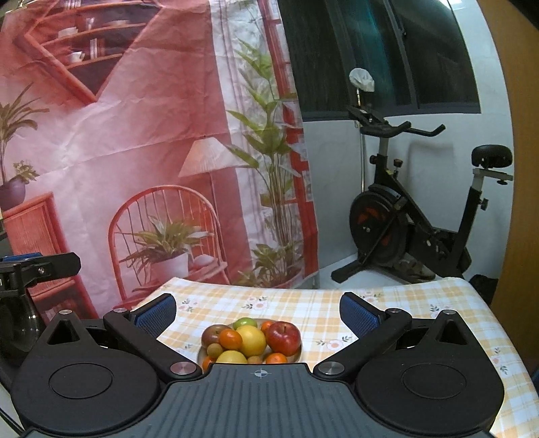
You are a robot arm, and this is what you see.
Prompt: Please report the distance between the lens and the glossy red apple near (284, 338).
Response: about 40.3 cm

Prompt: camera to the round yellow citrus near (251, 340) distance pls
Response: about 41.5 cm

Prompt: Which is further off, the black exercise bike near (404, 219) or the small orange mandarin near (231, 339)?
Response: the black exercise bike

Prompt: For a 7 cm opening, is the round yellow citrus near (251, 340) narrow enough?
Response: yes

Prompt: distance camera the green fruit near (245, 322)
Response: about 47.3 cm

